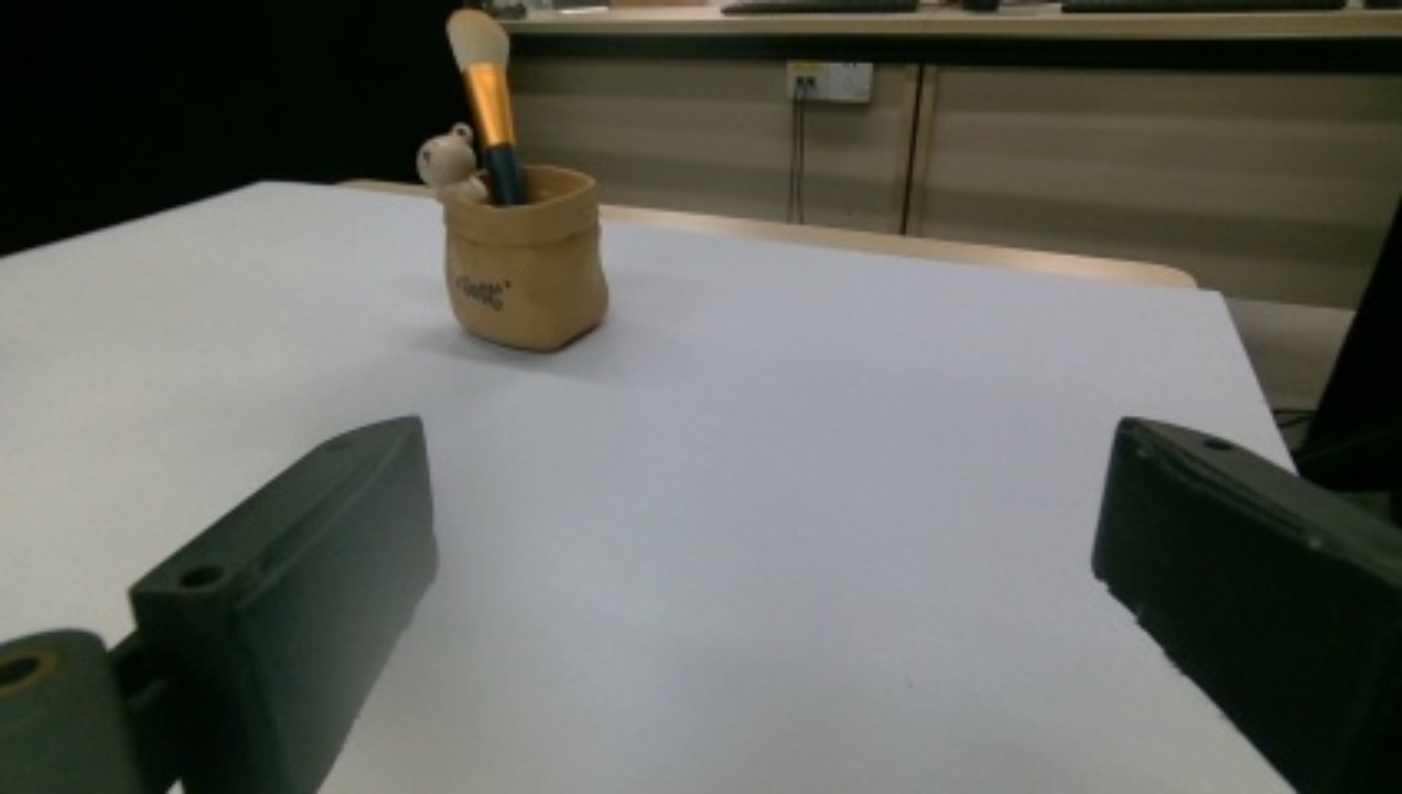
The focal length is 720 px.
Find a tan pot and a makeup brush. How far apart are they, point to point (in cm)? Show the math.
Tan pot: at (527, 289), depth ≈ 34.5 cm
Makeup brush: at (481, 41), depth ≈ 37.1 cm
Gap across the image ≈ 13.7 cm
Depth gap = 37.1 - 34.5 = 2.6 cm
Straight-line distance = sqrt(gap across the image^2 + depth gap^2) = sqrt(13.7^2 + 2.6^2) = 13.9 cm
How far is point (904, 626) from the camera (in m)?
0.208
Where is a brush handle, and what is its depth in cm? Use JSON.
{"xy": [497, 157], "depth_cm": 36.5}
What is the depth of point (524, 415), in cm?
31.5
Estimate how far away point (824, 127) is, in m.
1.505
